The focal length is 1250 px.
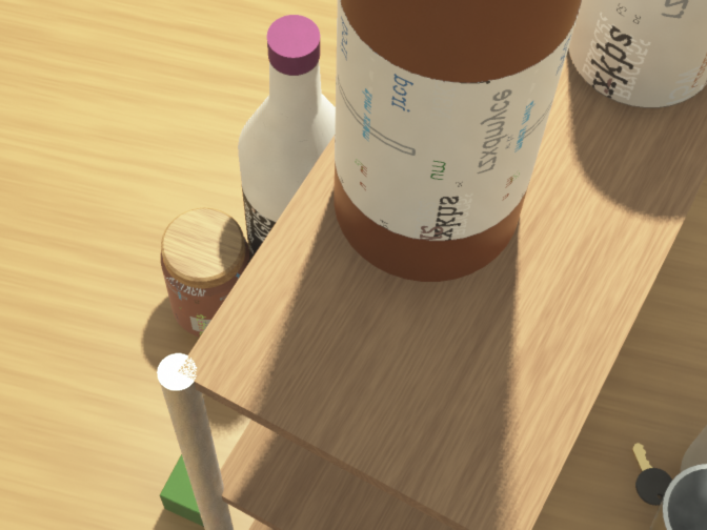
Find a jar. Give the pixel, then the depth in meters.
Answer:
(201, 264), 0.858 meters

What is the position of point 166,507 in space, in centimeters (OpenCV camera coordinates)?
(-13.1, 17.0, 87.2)

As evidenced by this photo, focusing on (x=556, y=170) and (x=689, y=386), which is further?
(x=689, y=386)

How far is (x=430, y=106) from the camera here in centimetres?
44.7

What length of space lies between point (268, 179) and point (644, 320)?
0.340 meters

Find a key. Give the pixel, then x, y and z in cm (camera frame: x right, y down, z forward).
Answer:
(649, 478), at (21.1, 15.3, 89.5)

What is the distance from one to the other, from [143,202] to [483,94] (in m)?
0.594

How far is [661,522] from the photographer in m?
0.794

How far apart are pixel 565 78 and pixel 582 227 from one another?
0.085 metres

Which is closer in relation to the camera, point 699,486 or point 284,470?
point 284,470

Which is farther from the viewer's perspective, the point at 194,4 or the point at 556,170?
the point at 194,4

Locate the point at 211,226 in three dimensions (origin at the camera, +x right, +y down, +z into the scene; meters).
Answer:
(-0.099, -0.027, 0.871)

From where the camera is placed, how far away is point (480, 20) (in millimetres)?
402

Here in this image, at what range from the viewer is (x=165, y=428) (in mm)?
907

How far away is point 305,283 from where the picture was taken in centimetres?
56.8

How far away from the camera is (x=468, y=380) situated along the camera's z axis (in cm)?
54.9

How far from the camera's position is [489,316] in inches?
22.16

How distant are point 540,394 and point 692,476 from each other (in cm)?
30.5

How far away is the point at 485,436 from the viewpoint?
1.761 ft
